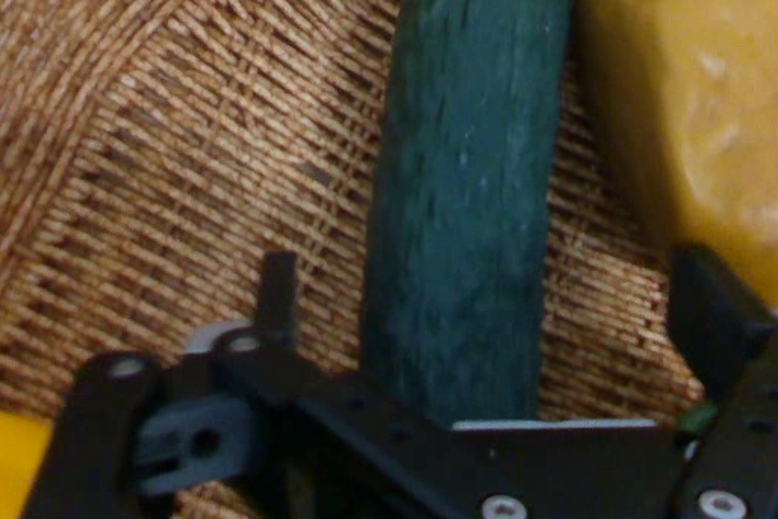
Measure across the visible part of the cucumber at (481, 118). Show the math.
True size ≈ 3.8 cm
Opposite edges: (385, 110), (557, 125)
Apparent size = √((557 - 385)² + (125 - 110)²) = 173 px
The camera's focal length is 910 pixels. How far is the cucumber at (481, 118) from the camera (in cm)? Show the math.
Distance = focal length × true size / apparent size = 910 × 3.8 / 173 = 20.0 cm
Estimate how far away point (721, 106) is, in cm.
19.0
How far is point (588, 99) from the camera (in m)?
0.228
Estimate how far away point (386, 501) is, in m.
0.103
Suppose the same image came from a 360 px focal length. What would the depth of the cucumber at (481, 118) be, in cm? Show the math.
Distance = focal length × true size / apparent size = 360 × 3.8 / 173 = 7.9 cm
